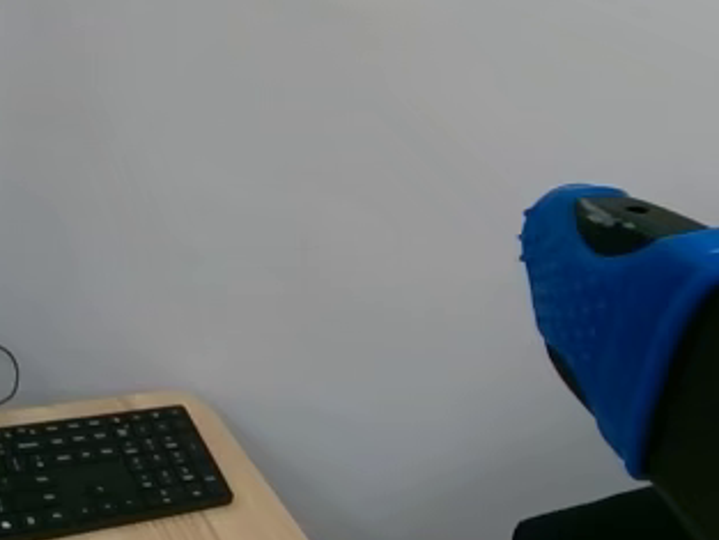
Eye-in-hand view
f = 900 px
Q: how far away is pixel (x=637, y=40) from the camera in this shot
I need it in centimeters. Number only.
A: 72.2
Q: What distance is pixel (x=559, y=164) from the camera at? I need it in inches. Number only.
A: 30.1
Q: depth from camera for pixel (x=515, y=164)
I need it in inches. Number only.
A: 30.2
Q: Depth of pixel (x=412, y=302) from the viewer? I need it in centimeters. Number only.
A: 82.3
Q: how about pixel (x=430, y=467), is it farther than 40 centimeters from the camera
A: Yep
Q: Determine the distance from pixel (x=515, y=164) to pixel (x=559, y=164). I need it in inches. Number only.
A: 1.4
